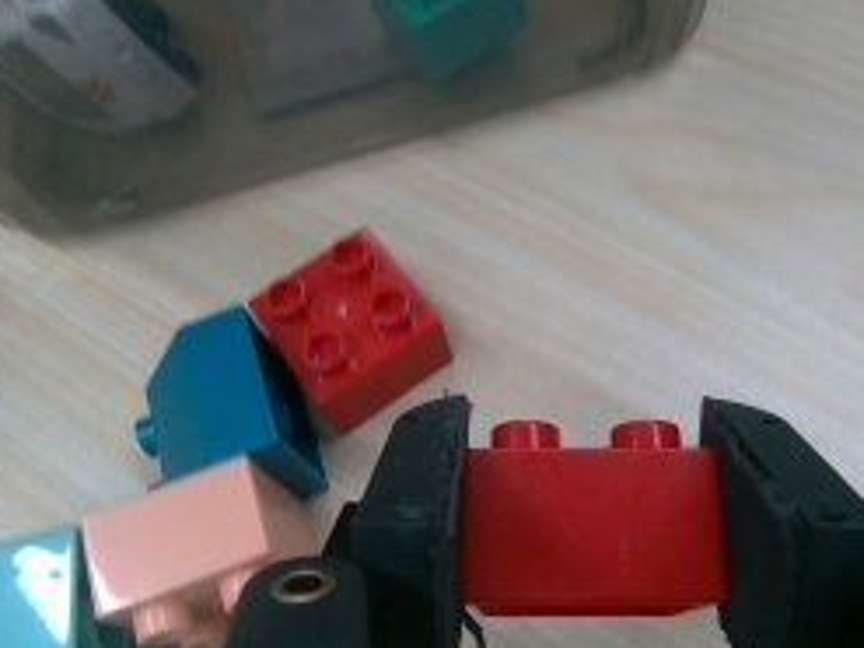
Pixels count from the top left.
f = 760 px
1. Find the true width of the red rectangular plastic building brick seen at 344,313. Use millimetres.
Approx. 30 mm
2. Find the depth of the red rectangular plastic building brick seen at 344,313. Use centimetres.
Approx. 16.2 cm
